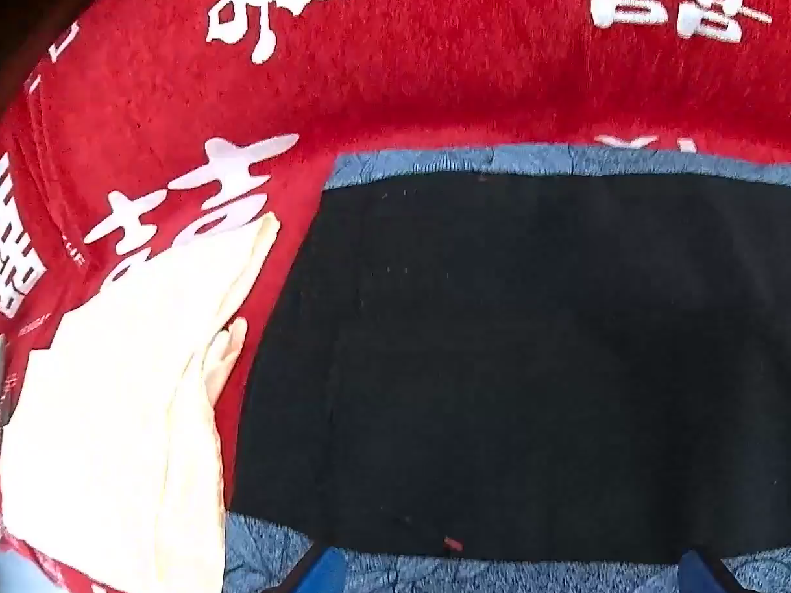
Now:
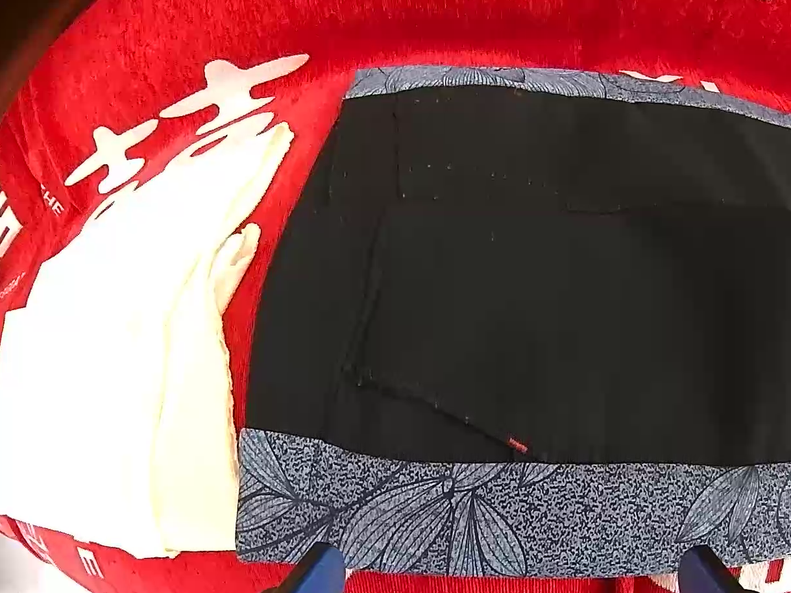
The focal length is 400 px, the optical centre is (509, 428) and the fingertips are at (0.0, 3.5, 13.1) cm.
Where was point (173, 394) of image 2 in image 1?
[173, 471]
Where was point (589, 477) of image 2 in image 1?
[518, 575]
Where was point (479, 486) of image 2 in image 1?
[419, 579]
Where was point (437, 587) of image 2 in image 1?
out of view
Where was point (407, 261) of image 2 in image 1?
[362, 372]
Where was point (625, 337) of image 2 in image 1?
[561, 443]
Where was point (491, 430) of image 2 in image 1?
[429, 532]
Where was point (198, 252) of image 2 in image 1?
[192, 347]
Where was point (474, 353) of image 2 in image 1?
[417, 461]
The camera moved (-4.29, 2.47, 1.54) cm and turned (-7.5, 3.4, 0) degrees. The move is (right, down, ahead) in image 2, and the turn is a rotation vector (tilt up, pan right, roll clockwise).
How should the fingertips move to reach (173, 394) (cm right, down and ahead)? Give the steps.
Match in image 1: (173, 471)
Lens distortion: too large to triangulate
Depth by eye ≈ 17.6 cm
Right of the camera ≈ -20.1 cm
Down from the camera ≈ -2.1 cm
From the fingertips = (right, down, depth) - fingertips = (-20.1, -2.1, 17.6) - (0.0, 3.5, 13.1) = (-20.1, -5.6, 4.5) cm
Between the fingers? no
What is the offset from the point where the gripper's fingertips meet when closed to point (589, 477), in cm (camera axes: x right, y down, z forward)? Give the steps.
Match in image 1: (518, 575)
Lens distortion: small
Without the rotation = (518, 575) rotated by (7.5, -3.4, 0) degrees = (494, 518)
Shift in x = 494 - 589 = -95 px
Pixels from centre = 494 - 509 = -15 px
Depth = (focal length · move right - pixels from centre · move ahead) / shift = (400 · (-4.29) - (-15) · 1.54) / (-95) = (-1716 - (-23.1)) / (-95) = -1692.9 / (-95) = 17.8 cm
Right of the camera = (x - centre x) · depth / focal length = (589 - 509) · 17.8 / 400 = 3.6 cm
Down from the camera = (y - centre y) · depth / focal length = (477 - 428) · 17.8 / 400 = 2.2 cm
From the fingertips = (right, down, depth) - fingertips = (3.6, 2.2, 17.8) - (0.0, 3.5, 13.1) = (3.6, -1.3, 4.7) cm
Between the fingers? no
